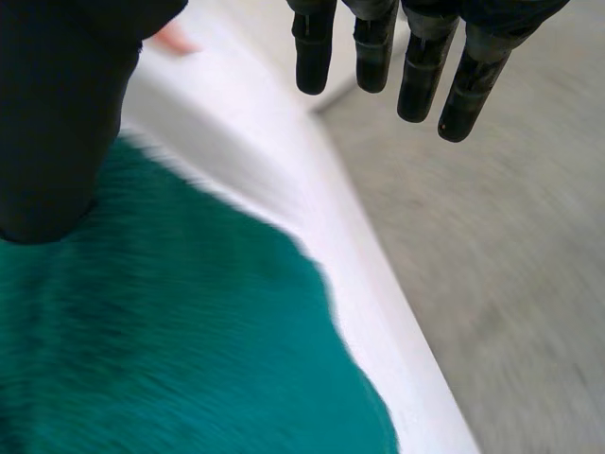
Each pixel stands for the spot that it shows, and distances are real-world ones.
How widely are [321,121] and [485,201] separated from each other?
1.418 feet

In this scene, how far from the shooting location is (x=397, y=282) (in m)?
0.68

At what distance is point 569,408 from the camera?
49.0 centimetres

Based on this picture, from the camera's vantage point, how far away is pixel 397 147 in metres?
0.77

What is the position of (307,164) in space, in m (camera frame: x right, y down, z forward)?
(0.013, -0.095, 0.596)

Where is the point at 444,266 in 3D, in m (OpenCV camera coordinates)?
(0.250, 0.073, 0.639)

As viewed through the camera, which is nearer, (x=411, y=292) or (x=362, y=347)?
(x=362, y=347)

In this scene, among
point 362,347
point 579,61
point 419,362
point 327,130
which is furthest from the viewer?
point 327,130

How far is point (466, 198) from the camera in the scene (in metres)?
0.66

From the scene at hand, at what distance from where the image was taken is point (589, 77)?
60.3 centimetres

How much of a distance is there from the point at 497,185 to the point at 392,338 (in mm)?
344

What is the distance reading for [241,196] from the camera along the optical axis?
13.17 inches

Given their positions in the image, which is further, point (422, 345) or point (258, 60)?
point (258, 60)

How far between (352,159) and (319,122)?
0.14 metres

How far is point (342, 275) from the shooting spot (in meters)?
0.44

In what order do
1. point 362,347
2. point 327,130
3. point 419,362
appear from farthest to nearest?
point 327,130 > point 419,362 > point 362,347

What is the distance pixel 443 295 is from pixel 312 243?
32.4cm

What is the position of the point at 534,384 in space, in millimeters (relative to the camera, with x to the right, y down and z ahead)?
(331, 226, 519)

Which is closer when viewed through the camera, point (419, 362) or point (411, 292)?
point (419, 362)

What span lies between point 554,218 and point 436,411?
1.136 ft

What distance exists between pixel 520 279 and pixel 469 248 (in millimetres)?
90

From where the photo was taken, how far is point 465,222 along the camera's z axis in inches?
25.30

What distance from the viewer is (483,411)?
542mm
